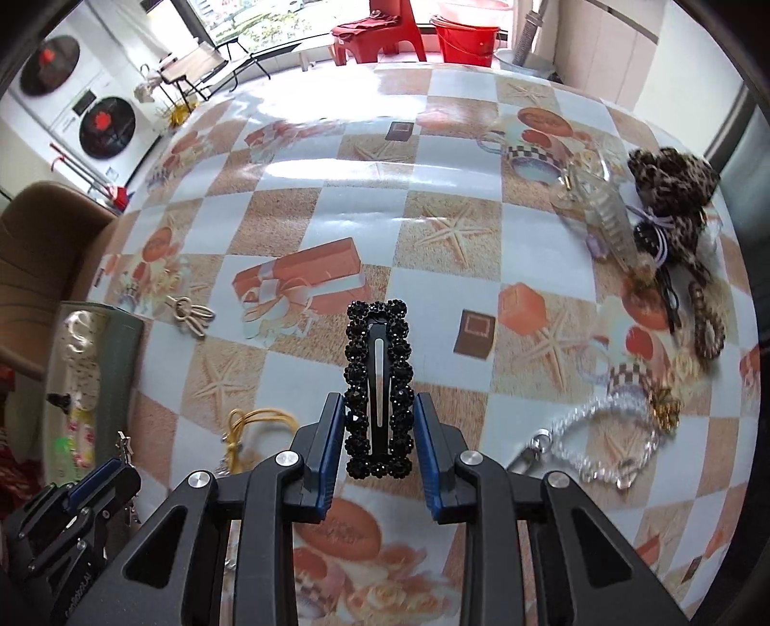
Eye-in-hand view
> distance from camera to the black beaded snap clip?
Looks like 11.5 centimetres.
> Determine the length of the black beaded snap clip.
7.8 centimetres.
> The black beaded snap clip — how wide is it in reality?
It measures about 2.7 centimetres.
